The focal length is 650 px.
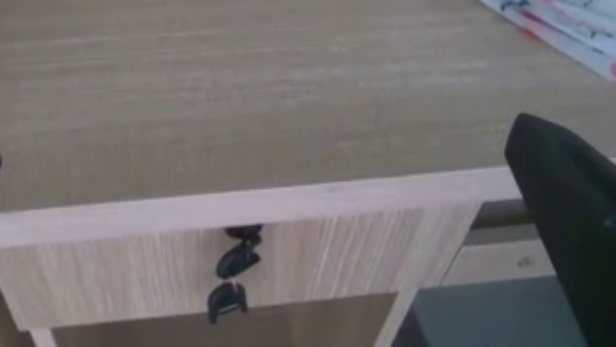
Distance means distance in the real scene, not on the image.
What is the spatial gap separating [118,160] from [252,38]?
5.04 inches

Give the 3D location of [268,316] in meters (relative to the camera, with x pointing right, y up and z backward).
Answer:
(-0.060, -0.198, -0.920)

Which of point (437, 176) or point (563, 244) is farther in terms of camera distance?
point (437, 176)

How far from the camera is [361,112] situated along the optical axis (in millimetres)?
380

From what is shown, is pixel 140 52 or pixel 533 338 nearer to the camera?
pixel 140 52

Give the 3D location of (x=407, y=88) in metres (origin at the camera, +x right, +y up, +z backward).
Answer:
(0.055, 0.049, -0.400)

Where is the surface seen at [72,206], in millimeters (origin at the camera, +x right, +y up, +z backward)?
(-115, -16, -308)

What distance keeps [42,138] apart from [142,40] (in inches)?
3.87

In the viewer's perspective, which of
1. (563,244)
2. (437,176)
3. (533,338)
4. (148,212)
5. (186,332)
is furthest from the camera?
(533,338)

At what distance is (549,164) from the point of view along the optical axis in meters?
0.123

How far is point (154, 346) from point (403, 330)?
0.421 meters

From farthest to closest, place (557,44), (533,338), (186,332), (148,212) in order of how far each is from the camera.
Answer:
(533,338), (186,332), (557,44), (148,212)

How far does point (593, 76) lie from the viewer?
0.428 meters

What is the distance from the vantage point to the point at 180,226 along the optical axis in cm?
33.1

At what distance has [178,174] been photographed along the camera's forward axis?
0.331 m

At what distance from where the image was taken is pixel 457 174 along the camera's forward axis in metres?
0.360

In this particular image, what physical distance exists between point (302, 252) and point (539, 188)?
0.295 m

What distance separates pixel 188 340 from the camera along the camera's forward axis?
878 mm

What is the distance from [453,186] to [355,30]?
0.418ft

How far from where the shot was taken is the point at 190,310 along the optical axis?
1.424ft

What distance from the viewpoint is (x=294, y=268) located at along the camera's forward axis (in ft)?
1.394

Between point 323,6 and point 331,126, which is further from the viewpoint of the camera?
point 323,6

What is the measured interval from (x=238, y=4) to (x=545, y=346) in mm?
890
